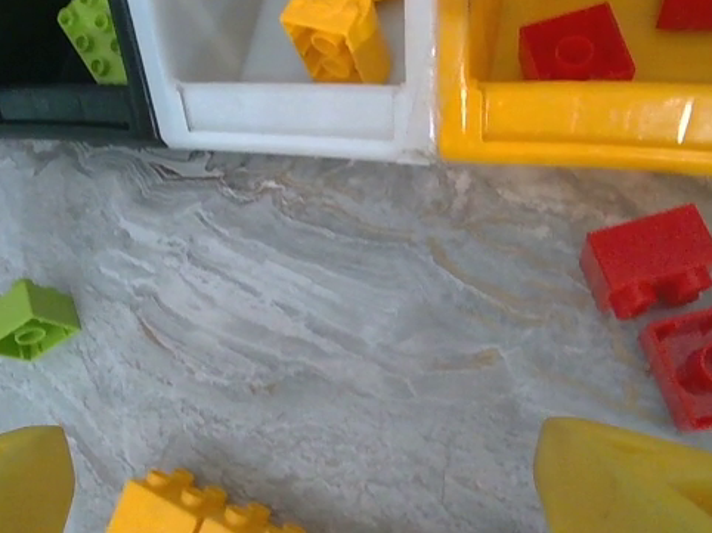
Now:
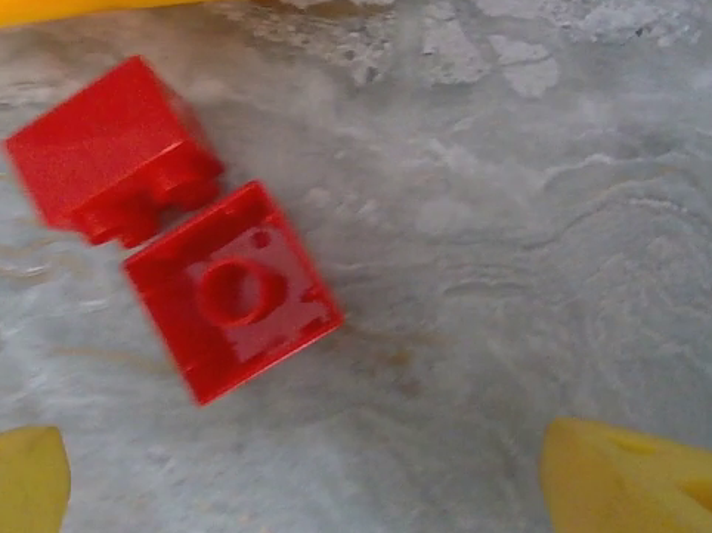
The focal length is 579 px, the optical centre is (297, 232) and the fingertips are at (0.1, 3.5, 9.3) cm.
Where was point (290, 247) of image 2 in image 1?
out of view
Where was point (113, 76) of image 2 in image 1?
[675, 211]
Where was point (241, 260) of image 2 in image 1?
out of view
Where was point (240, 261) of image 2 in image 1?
out of view
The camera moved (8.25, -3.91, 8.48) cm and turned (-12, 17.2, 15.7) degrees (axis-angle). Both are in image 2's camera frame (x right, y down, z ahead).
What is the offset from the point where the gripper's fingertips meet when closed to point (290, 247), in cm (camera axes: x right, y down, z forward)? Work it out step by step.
Same point in image 1: out of view, so can't triangulate
Depth ~ 11.4 cm
Right of the camera = (x - centre x) * depth / focal length = (290 - 297) * 11.4 / 579 = -0.1 cm
Down from the camera = (y - centre y) * depth / focal length = (247 - 232) * 11.4 / 579 = 0.3 cm
From the fingertips = (right, down, depth) - fingertips = (-0.1, 0.3, 11.4) - (0.1, 3.5, 9.3) = (-0.2, -3.2, 2.1) cm
Is that point where the fingertips would close? no
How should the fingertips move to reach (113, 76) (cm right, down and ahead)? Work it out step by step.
Same point in image 1: (675, 211)
Lens distortion: small
Without the rotation = (675, 211) rotated by (12, -17.2, -15.7) degrees = (441, 27)
Shift in x = 441 - 113 = 328 px
Pixels from centre = 441 - 297 = 144 px
Depth = (focal length * move right - pixels from centre * move ahead) / shift = (579 * 8.25 - 144 * 8.48) / 328 = (4776.75 - 1221.12) / 328 = 3555.63 / 328 = 10.8 cm
Right of the camera = (x - centre x) * depth / focal length = (113 - 297) * 10.8 / 579 = -3.4 cm
Down from the camera = (y - centre y) * depth / focal length = (76 - 232) * 10.8 / 579 = -2.9 cm
From the fingertips = (right, down, depth) - fingertips = (-3.4, -2.9, 10.8) - (0.1, 3.5, 9.3) = (-3.5, -6.4, 1.5) cm
Is that point where the fingertips would close? no
